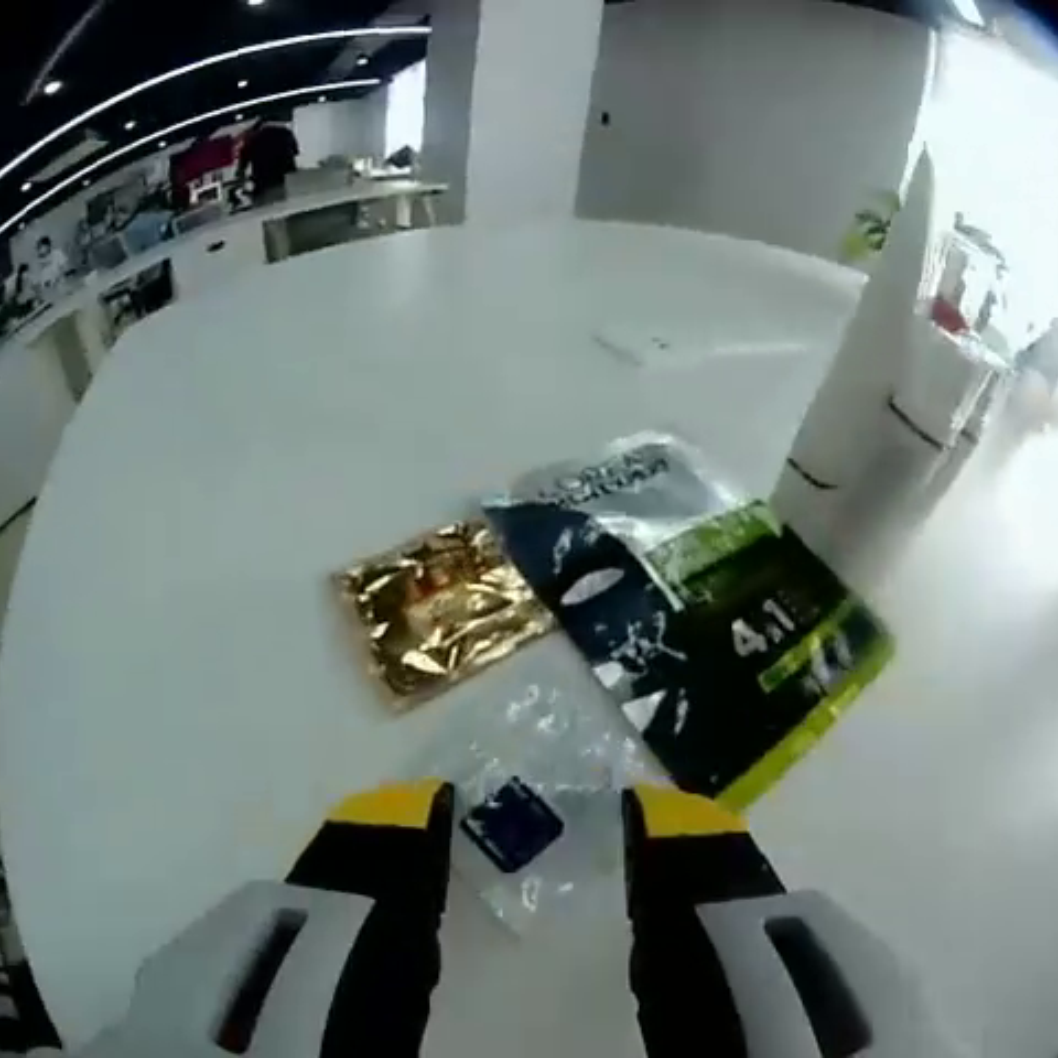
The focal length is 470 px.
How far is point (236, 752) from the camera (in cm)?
12.3
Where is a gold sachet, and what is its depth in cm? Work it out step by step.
Location: (444, 607)
Edges: (367, 644), (512, 566)
Apparent size = √((512 - 367)² + (644 - 566)²) = 165 px
Actual size ≈ 6.0 cm
Depth = focal length · actual size / apparent size = 470 · 6.0 / 165 = 17.1 cm
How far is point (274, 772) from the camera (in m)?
0.121
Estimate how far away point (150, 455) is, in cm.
21.4
